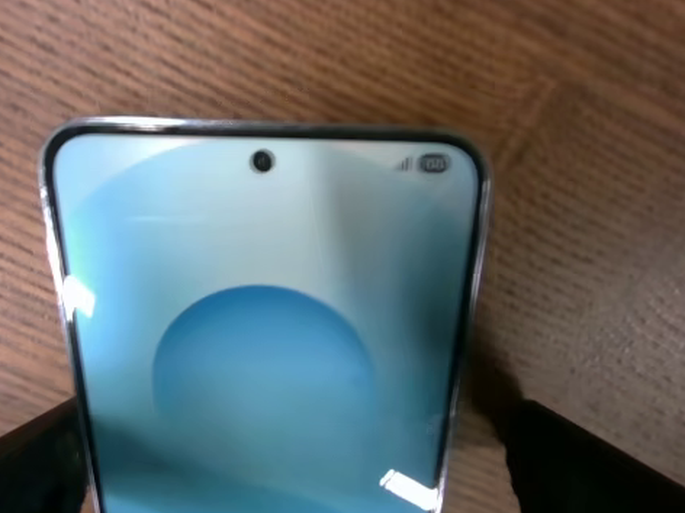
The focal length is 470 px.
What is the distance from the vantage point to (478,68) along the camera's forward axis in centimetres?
7.9

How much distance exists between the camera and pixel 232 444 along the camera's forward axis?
87 mm

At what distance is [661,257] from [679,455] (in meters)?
0.048

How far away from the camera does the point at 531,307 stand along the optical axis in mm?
93

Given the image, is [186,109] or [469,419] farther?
[469,419]

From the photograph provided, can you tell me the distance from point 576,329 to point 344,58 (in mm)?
68

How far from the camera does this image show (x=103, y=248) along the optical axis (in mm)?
77

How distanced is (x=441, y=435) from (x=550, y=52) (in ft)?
0.234

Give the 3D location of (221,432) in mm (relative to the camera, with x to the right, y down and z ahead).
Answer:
(-23, 33, 86)

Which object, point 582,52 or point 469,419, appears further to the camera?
point 469,419

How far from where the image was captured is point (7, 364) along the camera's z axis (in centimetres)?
9.0

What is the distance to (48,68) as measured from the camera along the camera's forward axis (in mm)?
74

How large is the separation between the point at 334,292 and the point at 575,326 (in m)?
0.050

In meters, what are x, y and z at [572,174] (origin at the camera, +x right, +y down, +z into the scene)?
(0.040, -0.014, 0.086)

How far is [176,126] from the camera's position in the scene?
7.8cm

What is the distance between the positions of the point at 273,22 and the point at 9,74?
0.148ft

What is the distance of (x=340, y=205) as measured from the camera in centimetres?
7.8

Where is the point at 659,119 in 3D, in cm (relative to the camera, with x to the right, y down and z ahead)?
(5.4, -2.3, 8.4)

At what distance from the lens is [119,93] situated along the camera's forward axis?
3.00 inches

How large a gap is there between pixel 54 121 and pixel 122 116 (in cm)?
1.2
